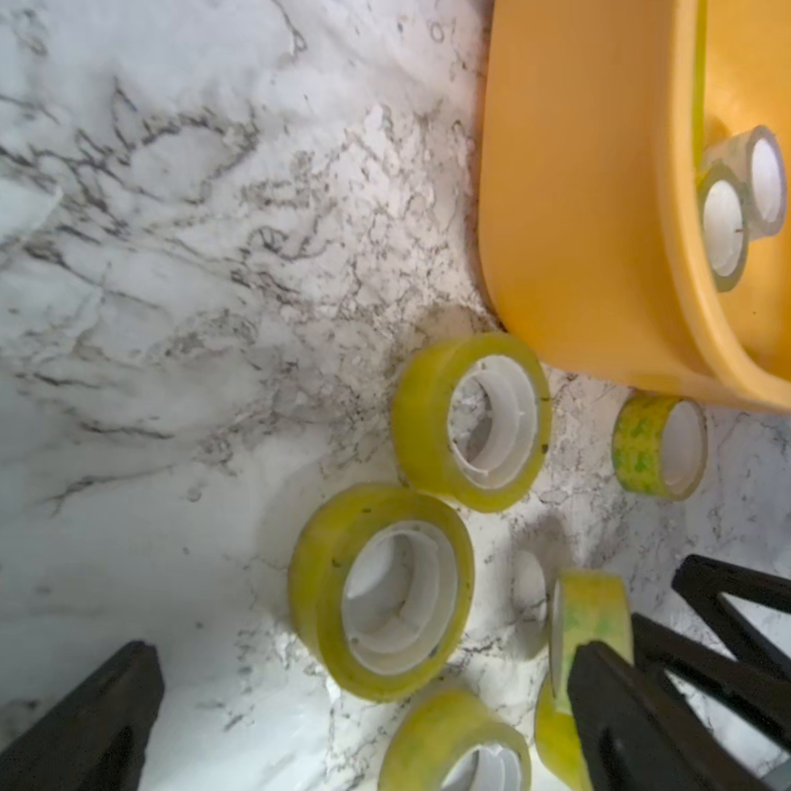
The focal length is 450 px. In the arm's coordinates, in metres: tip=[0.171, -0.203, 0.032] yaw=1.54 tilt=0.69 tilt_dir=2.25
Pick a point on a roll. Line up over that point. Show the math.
Roll: at (380, 563)
Going straight down, the gripper lands at: (339, 645)
Error right in the picture ~ 0.022 m
Error up in the picture ~ 0.009 m
Picture right, in the arm's axes = (cos(yaw), sin(yaw)) = (cos(1.54), sin(1.54)) = (0.031, 1.000)
Picture up, in the arm's axes = (-sin(yaw), cos(yaw)) = (-1.000, 0.031)
Move = error right * picture right + error up * picture up = 0.022 * (0.031, 1.000) + 0.009 * (-1.000, 0.031) = (-0.008, 0.022) m
New position = tip + move = (0.171, -0.203) + (-0.008, 0.022) = (0.163, -0.181) m
Length of the move = sqrt((-0.008)**2 + 0.022**2) = 0.023 m
Lined up before moving (within 0.02 m)? 0.023 >= 0.02, so no
